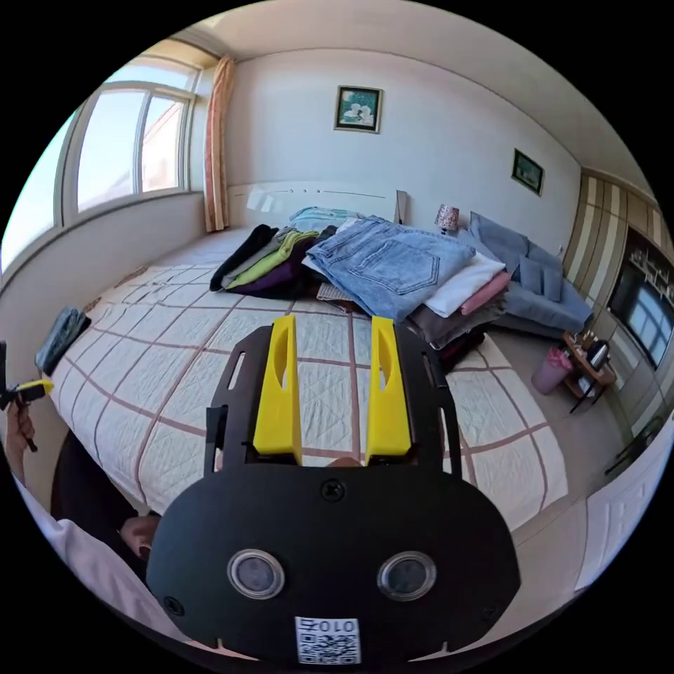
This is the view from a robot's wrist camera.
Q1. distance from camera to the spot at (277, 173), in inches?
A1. 56.1 in

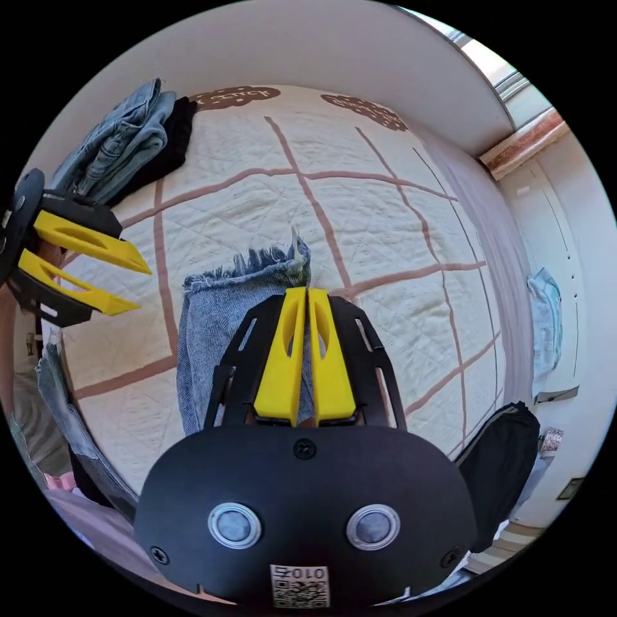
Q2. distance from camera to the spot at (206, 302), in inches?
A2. 5.4 in

